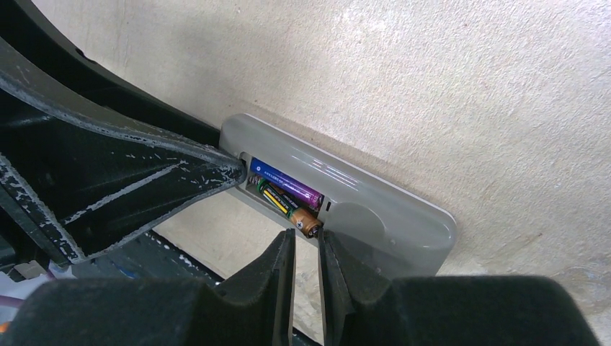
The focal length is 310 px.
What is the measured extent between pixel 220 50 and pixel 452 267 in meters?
0.17

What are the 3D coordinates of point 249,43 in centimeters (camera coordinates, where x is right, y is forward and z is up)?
(-3.3, 16.8, 7.2)

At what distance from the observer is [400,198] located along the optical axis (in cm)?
13.5

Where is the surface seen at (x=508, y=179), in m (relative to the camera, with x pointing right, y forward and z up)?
(0.083, 0.130, -0.001)

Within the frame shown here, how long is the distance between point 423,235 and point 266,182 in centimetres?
8.0

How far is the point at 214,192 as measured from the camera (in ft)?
0.52

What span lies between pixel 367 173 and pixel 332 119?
0.03 meters

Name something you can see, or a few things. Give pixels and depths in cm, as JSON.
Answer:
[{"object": "remote control", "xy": [388, 216], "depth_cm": 13.6}]

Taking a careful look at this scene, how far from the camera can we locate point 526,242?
0.13m

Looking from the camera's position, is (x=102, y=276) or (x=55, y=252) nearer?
(x=55, y=252)

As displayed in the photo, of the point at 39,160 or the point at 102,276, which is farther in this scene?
the point at 102,276

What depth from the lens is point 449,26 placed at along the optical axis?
124 mm

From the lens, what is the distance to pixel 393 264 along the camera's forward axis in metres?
0.14

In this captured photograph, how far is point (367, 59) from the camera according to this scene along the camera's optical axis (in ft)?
0.47

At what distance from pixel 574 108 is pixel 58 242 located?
0.657 ft

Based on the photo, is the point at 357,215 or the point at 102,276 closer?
the point at 357,215

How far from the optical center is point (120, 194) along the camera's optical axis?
13.3cm

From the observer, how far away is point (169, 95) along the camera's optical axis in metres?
0.21
